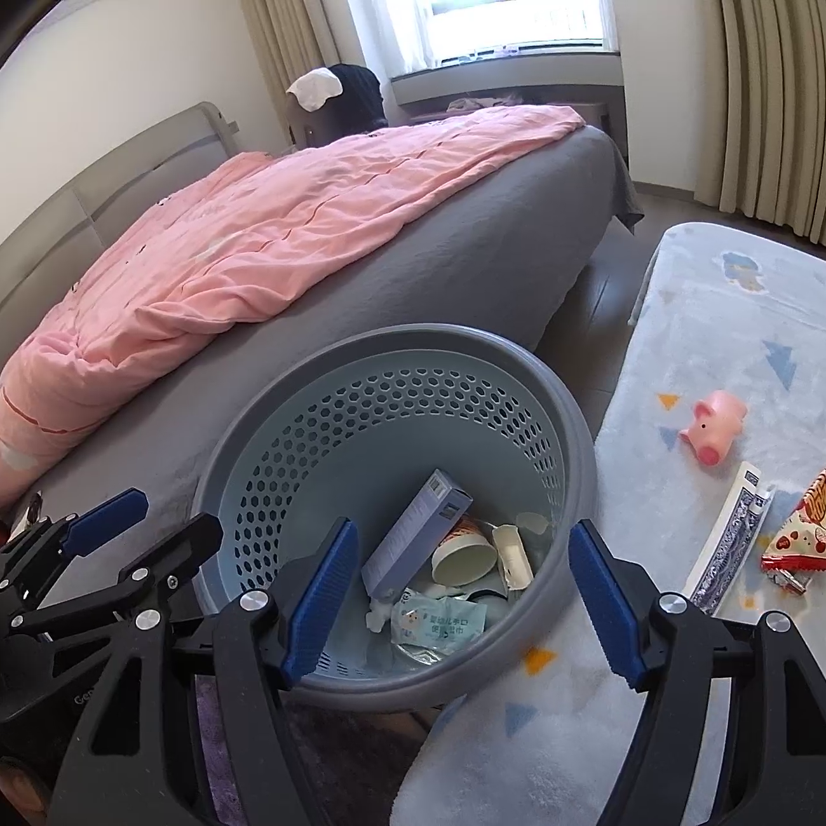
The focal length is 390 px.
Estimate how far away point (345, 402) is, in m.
0.327
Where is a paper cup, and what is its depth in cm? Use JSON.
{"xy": [464, 556], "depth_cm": 38.1}
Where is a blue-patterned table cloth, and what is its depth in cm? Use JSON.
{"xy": [782, 318], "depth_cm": 25.8}
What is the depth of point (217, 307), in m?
0.301
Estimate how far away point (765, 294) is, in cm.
28.1
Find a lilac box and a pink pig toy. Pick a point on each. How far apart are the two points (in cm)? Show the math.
Lilac box: at (417, 537), depth ~ 37.3 cm
Pink pig toy: at (715, 426), depth ~ 17.9 cm
Gap in the image plane ~ 21.3 cm
Depth gap = 37.3 - 17.9 = 19.4 cm
Total distance = sqrt(gap in the image plane**2 + depth gap**2) = sqrt(21.3**2 + 19.4**2) = 28.8 cm
